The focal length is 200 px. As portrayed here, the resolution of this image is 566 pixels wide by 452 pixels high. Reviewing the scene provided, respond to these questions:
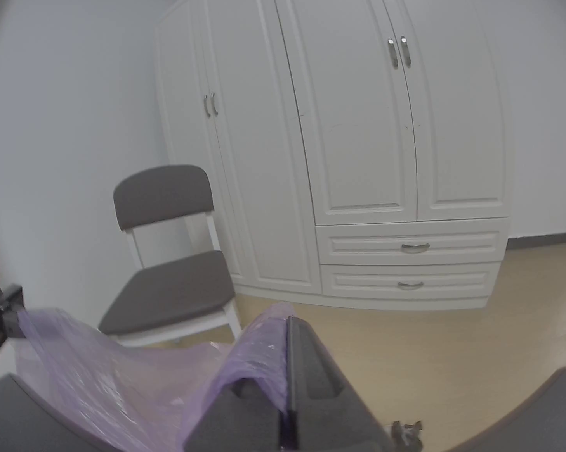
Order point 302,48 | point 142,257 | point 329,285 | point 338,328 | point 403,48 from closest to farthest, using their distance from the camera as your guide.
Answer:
point 403,48 < point 302,48 < point 338,328 < point 329,285 < point 142,257

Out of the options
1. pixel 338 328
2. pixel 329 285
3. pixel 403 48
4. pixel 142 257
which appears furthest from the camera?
pixel 142 257

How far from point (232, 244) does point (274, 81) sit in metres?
0.798

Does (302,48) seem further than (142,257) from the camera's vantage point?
No

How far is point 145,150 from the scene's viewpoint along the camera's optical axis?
0.945 metres

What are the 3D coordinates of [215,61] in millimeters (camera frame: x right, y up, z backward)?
(-308, 743, -716)

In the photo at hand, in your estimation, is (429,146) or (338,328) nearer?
(429,146)

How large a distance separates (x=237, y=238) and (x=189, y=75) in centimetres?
87.5

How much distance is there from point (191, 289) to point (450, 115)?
3.217ft

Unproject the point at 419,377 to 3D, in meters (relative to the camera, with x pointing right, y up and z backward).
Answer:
(0.465, -0.525, -0.507)

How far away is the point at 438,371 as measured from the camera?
497 mm

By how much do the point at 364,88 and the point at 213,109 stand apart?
0.649 m

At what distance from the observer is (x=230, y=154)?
0.865 metres

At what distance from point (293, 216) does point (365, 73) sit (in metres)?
0.615

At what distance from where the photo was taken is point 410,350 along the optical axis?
62.4 centimetres

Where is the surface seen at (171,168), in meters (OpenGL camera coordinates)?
(-0.425, 0.218, -0.689)

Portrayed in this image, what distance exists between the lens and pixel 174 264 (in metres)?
0.700

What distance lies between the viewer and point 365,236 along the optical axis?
75.8 cm

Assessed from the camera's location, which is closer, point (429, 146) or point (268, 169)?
point (429, 146)

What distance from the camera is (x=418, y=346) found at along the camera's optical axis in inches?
24.55

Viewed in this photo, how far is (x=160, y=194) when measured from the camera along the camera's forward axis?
68.2 cm

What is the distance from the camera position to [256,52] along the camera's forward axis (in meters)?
0.647

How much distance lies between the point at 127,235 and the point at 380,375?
42.34 inches
